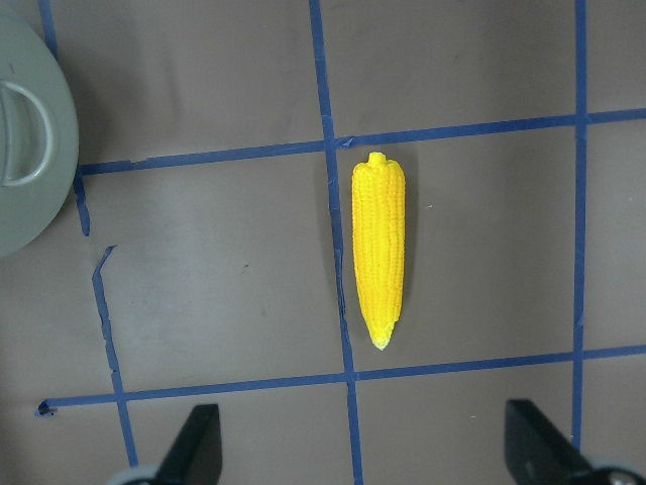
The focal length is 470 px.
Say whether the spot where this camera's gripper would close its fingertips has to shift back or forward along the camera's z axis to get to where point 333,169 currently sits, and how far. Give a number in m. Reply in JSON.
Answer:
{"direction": "forward", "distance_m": 0.289}

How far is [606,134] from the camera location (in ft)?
1.454

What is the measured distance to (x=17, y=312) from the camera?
48.0 centimetres

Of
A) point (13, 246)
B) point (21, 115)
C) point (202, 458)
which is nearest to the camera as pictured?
point (202, 458)

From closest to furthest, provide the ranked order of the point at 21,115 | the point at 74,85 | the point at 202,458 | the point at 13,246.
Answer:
the point at 202,458 → the point at 21,115 → the point at 13,246 → the point at 74,85

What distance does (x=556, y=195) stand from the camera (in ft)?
1.494

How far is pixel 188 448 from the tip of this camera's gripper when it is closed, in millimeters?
63

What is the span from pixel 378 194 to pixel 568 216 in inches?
7.95

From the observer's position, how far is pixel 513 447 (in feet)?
0.456

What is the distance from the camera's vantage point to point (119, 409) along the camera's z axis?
1.650 feet

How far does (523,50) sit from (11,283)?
546 mm

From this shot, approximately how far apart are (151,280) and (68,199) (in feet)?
0.365

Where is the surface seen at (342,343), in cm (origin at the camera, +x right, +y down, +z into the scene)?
(1.9, 10.3, 48.8)

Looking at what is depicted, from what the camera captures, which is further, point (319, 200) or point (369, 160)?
point (319, 200)

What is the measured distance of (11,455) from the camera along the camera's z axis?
1.690 feet

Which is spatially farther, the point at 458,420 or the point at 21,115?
the point at 458,420

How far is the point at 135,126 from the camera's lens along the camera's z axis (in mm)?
440

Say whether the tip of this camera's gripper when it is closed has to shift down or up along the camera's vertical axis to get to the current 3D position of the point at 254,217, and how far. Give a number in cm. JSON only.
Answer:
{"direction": "up", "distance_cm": 8.4}

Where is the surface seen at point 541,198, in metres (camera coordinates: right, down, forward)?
(0.212, -0.044, 0.456)

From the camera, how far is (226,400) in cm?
50.1

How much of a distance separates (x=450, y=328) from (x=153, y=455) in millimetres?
351

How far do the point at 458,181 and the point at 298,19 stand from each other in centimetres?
21.1

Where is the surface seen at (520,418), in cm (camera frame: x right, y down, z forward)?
(5.6, 5.0, 13.3)

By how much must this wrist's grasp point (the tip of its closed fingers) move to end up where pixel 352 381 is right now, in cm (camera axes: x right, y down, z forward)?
(1.8, 8.8, 33.6)

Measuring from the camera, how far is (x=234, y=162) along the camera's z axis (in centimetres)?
44.8

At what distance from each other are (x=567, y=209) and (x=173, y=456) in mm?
449

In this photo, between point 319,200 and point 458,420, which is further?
point 458,420
